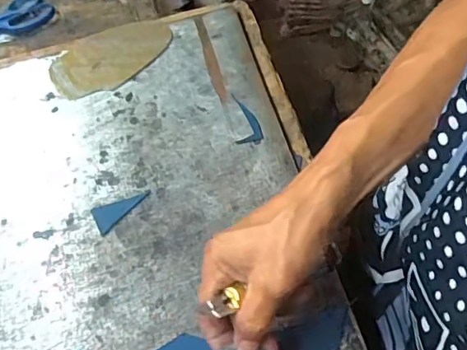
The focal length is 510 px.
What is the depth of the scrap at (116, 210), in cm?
49.0
